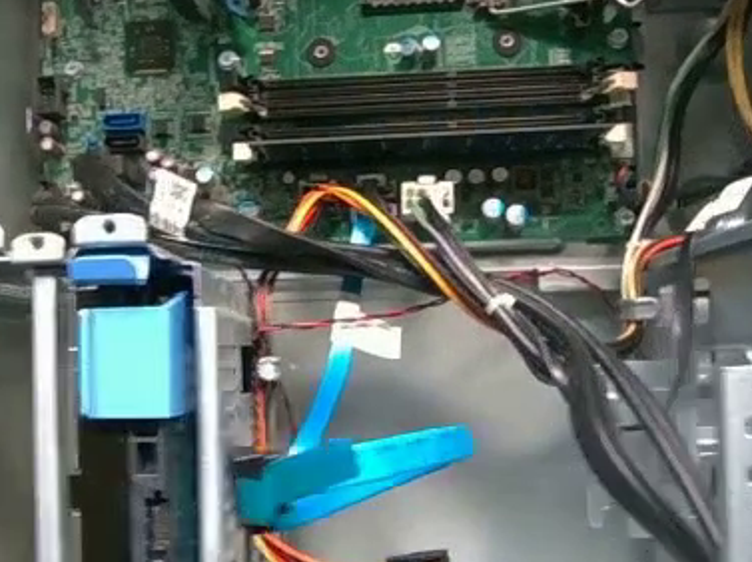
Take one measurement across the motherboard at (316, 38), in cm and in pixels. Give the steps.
Real size ≈ 24.3 cm
Opposite edges: (41, 30), (635, 48)
Size in the image = √((635 − 41)² + (48 − 30)²) = 594 px
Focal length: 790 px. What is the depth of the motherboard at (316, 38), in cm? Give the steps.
Depth = focal length × real size ÷ size in the image = 790 × 24.3 ÷ 594 = 32.3 cm
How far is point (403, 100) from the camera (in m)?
0.313
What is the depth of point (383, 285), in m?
0.283
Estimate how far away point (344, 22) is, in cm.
32.3
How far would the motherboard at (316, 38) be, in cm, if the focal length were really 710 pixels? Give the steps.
Depth = focal length × real size ÷ size in the image = 710 × 24.3 ÷ 594 = 29.0 cm
